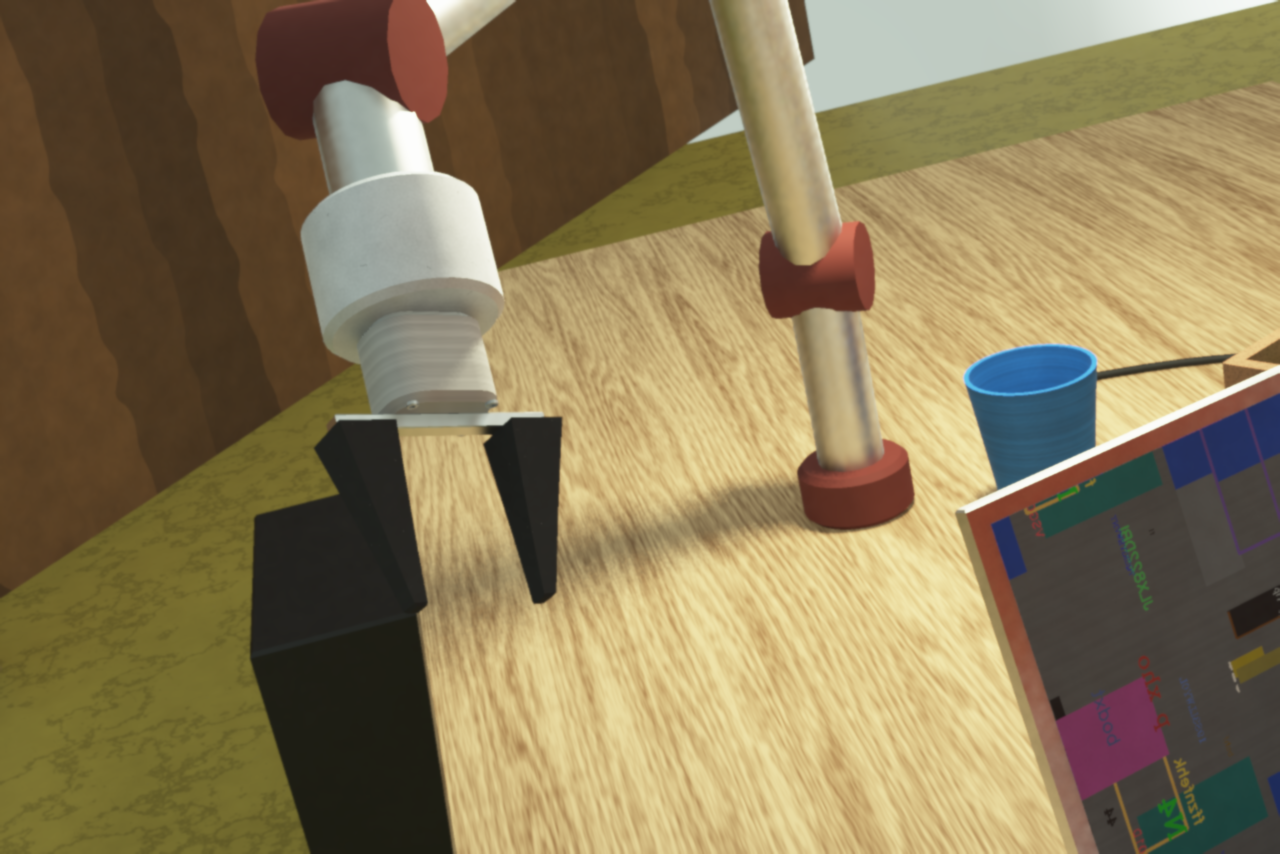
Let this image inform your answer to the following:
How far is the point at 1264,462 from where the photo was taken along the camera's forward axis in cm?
83.3

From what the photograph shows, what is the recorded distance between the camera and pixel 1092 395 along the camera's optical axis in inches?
46.78

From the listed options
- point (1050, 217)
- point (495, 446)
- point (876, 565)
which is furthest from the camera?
point (1050, 217)

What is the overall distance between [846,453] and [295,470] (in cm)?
271.0

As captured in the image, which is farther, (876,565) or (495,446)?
(876,565)

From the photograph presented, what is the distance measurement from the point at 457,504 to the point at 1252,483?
712mm

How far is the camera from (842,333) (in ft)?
4.015

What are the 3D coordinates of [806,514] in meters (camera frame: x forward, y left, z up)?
(1.279, -0.106, -0.056)

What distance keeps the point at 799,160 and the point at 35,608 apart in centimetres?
261.5

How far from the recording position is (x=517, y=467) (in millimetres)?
761

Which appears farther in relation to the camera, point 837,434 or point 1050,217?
point 1050,217

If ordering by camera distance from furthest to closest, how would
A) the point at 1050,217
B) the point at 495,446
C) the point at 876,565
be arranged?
the point at 1050,217, the point at 876,565, the point at 495,446

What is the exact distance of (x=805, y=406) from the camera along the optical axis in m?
1.468

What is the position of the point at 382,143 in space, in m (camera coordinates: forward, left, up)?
(0.781, 0.100, 0.110)

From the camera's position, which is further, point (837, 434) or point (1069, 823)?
point (837, 434)

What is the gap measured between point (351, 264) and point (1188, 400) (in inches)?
29.69

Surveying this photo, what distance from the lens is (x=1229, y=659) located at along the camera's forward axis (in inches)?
32.39

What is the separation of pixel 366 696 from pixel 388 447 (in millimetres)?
1311

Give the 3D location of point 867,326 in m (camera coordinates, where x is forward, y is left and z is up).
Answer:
(1.600, -0.181, 0.080)

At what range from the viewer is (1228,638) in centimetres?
82.3

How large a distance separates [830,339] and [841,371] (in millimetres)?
22

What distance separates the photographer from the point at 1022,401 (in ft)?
3.844

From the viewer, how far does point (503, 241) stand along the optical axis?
191.75 inches
